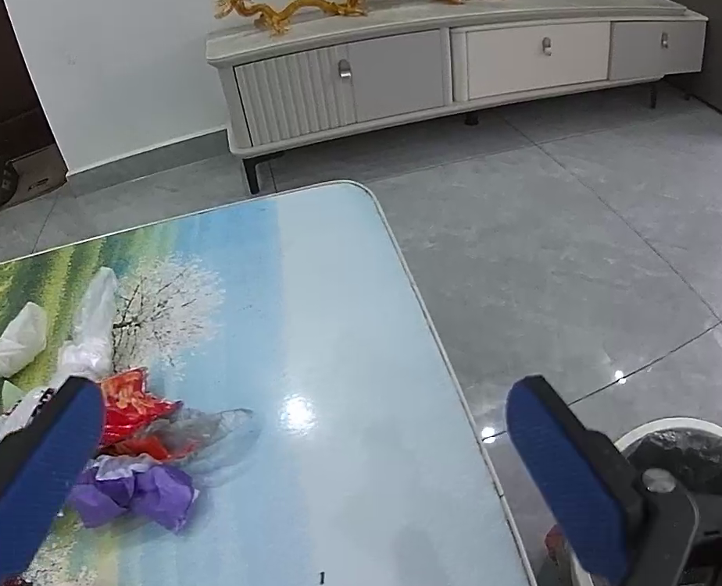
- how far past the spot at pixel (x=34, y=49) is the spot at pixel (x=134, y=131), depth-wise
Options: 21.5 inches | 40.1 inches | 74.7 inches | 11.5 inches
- 11.5 inches
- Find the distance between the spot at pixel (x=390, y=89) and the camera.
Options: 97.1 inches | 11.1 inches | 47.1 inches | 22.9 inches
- 47.1 inches
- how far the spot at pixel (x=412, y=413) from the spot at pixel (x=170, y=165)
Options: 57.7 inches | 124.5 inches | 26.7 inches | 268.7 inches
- 57.7 inches
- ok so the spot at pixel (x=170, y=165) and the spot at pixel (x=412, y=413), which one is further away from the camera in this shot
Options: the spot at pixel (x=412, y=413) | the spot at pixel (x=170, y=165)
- the spot at pixel (x=170, y=165)
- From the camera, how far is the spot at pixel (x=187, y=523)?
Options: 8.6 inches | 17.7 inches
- 8.6 inches
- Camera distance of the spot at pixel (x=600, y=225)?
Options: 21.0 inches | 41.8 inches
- 41.8 inches
